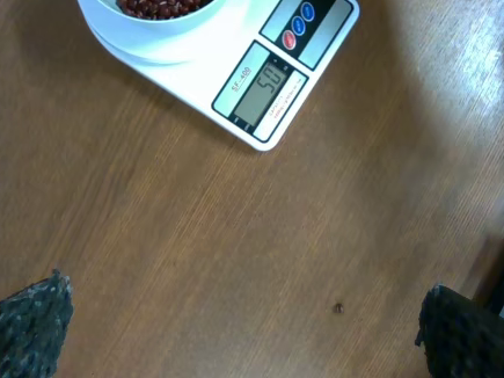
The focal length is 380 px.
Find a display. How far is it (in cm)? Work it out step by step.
Position in the image: (265, 87)
Endpoints: (243, 120), (277, 69)
Span in pixels = √((277 − 243)² + (120 − 69)²) = 61 px
True span ≈ 5.1 cm
Distance = focal length × true span ÷ span in pixels = 380 × 5.1 ÷ 61 = 31.8 cm
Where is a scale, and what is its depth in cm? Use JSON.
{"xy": [240, 65], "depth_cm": 30.9}
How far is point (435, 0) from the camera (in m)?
0.336
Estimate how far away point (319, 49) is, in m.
0.317
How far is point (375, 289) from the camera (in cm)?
32.2
